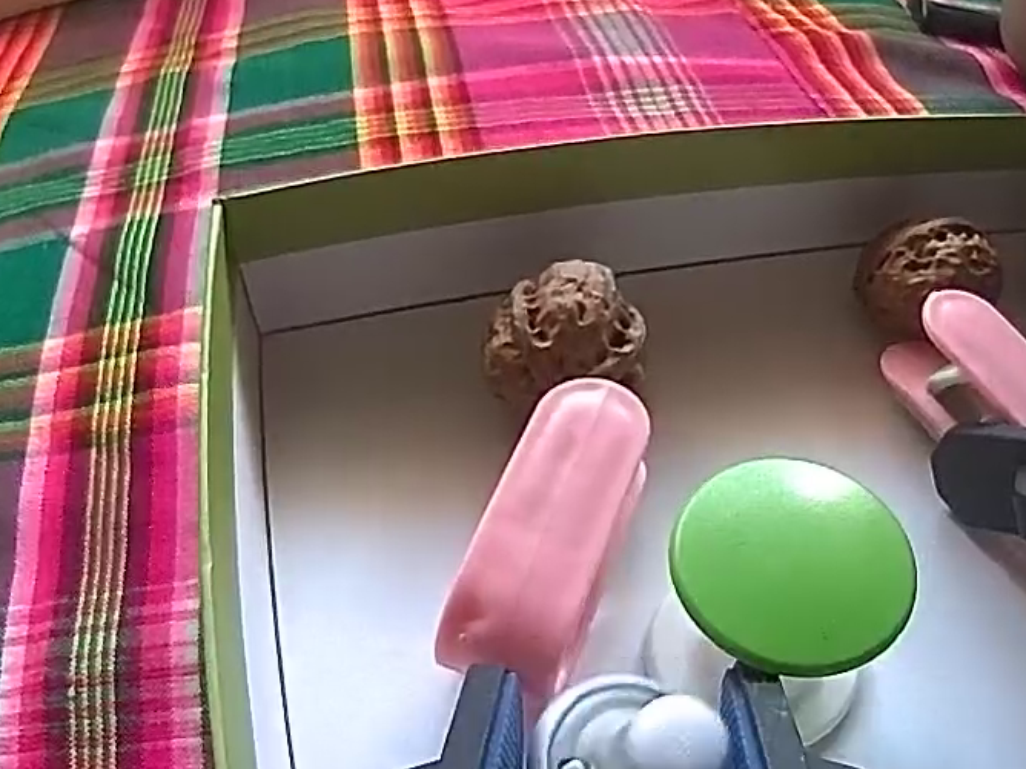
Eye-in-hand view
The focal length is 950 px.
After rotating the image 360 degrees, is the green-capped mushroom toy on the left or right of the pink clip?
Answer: right
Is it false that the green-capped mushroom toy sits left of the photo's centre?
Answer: yes
